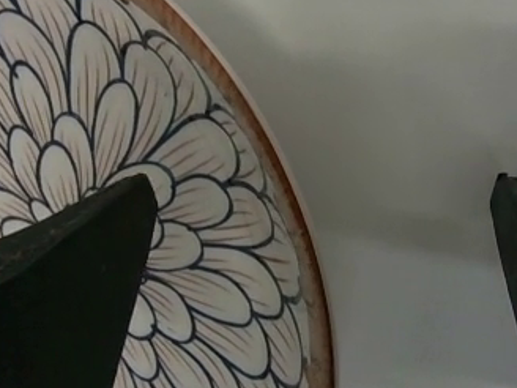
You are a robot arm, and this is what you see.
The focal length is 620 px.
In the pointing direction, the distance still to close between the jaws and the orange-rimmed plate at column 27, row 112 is forty-two millimetres.
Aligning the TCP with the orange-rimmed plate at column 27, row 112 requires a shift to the left.
